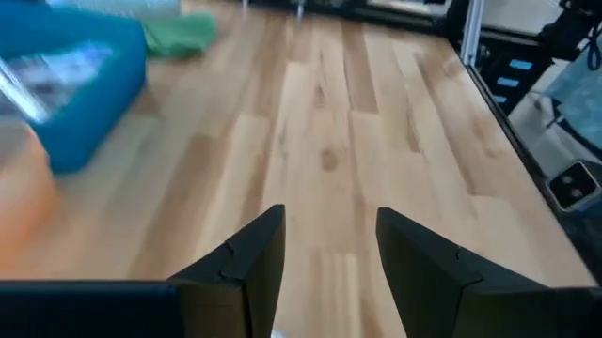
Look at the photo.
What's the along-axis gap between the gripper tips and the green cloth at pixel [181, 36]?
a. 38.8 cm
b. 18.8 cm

a.

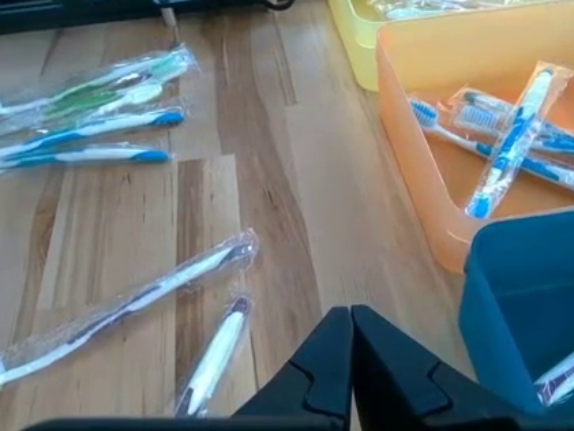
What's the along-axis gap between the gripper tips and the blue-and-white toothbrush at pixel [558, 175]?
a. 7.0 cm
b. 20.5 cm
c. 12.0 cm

b.

